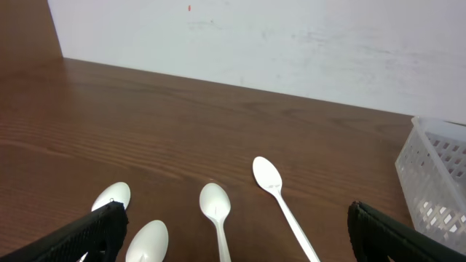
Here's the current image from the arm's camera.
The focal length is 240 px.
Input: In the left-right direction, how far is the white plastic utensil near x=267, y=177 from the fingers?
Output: Right 1.8in
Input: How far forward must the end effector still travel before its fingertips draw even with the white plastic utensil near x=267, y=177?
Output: Around 7.8in
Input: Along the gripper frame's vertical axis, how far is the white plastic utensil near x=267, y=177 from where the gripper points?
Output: Down 5.2in
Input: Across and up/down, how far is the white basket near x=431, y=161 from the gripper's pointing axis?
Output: Right 9.6in; down 3.4in
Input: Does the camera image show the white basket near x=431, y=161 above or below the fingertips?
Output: Above
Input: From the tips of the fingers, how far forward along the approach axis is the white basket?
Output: Around 6.8in
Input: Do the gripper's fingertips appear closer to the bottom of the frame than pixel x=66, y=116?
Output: Yes
